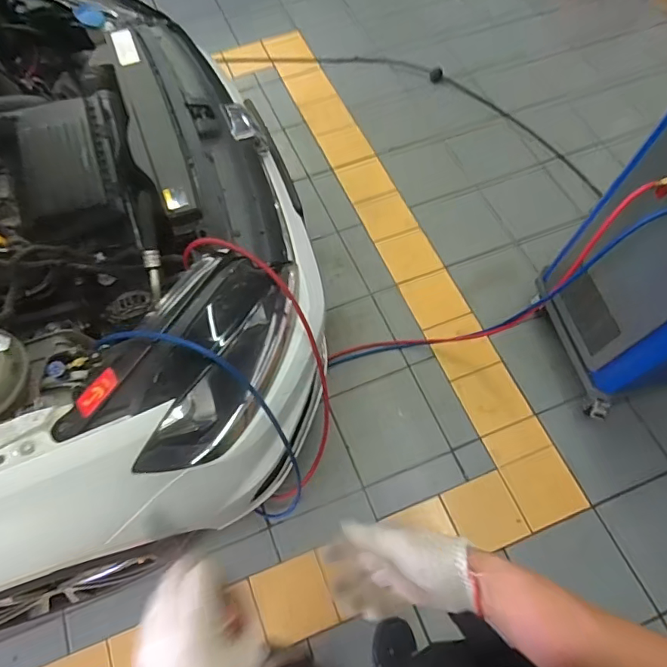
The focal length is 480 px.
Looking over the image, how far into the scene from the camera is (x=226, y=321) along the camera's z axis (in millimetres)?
907

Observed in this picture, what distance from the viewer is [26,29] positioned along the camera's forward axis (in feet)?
4.131

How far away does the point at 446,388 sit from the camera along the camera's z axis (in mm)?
1599

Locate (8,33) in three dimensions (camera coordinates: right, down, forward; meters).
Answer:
(-0.862, -0.795, 1.246)

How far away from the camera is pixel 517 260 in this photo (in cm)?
180.0

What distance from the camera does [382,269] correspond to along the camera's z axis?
5.801 feet

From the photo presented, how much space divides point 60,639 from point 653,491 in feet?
5.785

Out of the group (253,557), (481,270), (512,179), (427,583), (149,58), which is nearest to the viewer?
(427,583)

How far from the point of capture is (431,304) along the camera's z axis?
1832 millimetres

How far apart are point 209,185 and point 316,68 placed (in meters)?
1.444

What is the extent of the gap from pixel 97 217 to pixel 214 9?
200.8cm

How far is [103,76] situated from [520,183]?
1602 millimetres

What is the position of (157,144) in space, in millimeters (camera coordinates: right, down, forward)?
(-379, -405, 1022)

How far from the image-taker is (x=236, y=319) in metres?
0.919

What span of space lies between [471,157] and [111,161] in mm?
1576

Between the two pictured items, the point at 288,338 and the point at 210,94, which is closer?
the point at 288,338

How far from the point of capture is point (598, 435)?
1.592 m

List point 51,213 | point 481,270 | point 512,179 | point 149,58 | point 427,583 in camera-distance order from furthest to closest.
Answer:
point 512,179 → point 481,270 → point 149,58 → point 51,213 → point 427,583

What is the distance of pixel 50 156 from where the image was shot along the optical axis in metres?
0.927

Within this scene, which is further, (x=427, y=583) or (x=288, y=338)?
(x=288, y=338)

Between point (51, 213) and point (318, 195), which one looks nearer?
point (51, 213)

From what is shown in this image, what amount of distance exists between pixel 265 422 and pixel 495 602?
562mm

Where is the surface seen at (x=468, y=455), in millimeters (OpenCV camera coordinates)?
(415, 377, 1504)
